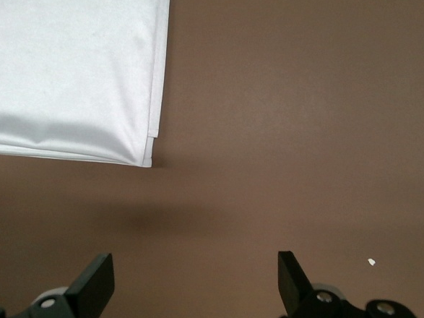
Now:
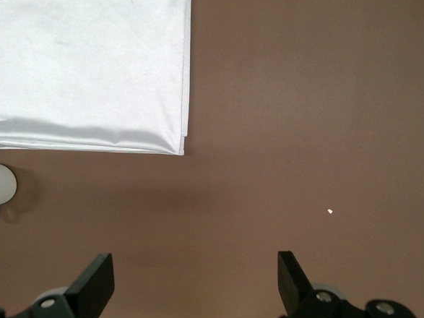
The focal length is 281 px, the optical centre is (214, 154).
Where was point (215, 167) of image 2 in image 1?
[200, 188]
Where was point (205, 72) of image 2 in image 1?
[191, 38]
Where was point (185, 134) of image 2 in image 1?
[155, 134]
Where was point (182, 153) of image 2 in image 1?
[148, 164]
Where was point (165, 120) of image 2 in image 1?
[122, 109]
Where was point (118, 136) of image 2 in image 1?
[43, 131]
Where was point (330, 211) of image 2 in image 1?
[372, 262]
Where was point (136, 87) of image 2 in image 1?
[79, 54]
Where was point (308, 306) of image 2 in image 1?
on the gripper
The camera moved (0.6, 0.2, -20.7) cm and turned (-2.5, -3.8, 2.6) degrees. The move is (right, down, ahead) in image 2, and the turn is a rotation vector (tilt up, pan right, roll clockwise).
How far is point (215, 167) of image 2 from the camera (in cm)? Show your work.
Same point in image 1: (200, 188)
Lens distortion: small
With the camera's turn undone = (200, 188) rotated by (2.5, 3.8, -2.6) degrees = (220, 176)
Shift in y = 176 - 167 = 9 px, too small to triangulate
Depth ≈ 57.1 cm
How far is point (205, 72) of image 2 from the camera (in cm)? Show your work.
Same point in image 1: (191, 38)
Lens distortion: small
With the camera's turn undone = (191, 38) rotated by (2.5, 3.8, -2.6) degrees = (204, 25)
Shift in y = 25 - 72 = -47 px
Pixels from centre = 25 - 154 = -129 px
Depth = (focal length × move down - pixels from centre × move ahead) / shift = (281 × 0.2 - (-129) × (-20.7)) / (-47) = (56.2 - 2670.3) / (-47) = -2614.1 / (-47) = 55.6 cm
